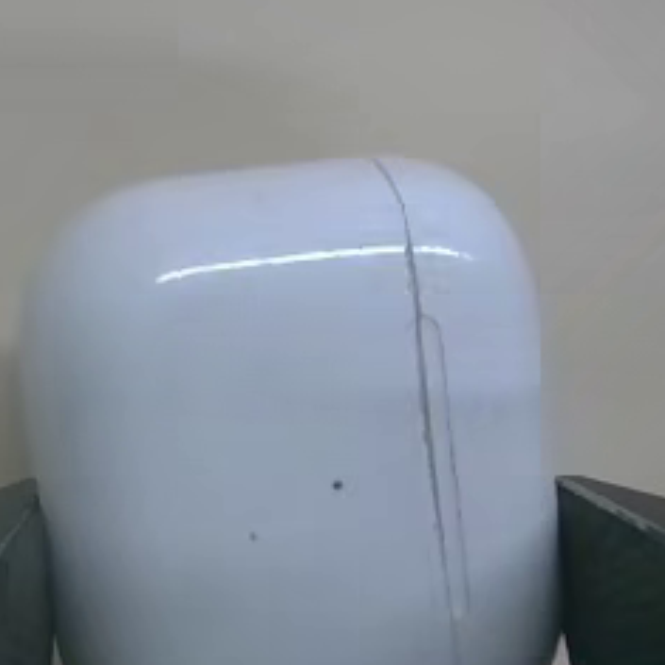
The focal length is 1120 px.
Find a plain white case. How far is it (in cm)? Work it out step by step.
Pixel: (281, 462)
Endpoints: (41, 500), (545, 450)
Size in the image = √((545 − 41)² + (500 − 450)²) = 506 px
Real size ≈ 4.1 cm
Depth = focal length × real size ÷ size in the image = 1120 × 4.1 ÷ 506 = 9.1 cm
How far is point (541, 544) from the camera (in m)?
0.092
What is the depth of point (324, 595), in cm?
8.9
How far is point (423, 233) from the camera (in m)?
0.092
